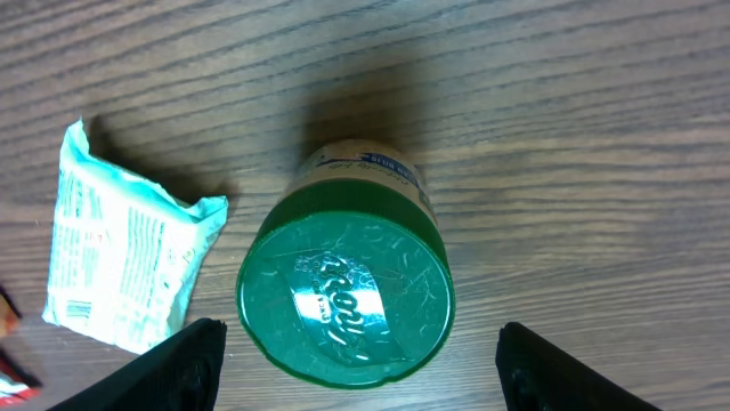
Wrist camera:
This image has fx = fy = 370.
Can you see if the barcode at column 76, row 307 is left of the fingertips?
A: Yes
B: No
A: Yes
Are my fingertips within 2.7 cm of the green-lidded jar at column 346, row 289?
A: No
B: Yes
B: Yes
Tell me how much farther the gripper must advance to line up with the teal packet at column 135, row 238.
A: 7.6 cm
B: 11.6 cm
A: 7.6 cm
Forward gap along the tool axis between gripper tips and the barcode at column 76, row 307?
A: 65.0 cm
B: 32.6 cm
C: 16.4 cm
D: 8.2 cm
D: 8.2 cm
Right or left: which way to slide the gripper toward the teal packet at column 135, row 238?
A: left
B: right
A: left
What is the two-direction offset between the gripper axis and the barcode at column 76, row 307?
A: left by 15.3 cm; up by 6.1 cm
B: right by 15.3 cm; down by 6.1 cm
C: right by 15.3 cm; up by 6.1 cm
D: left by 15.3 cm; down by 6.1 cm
D: left by 15.3 cm; down by 6.1 cm
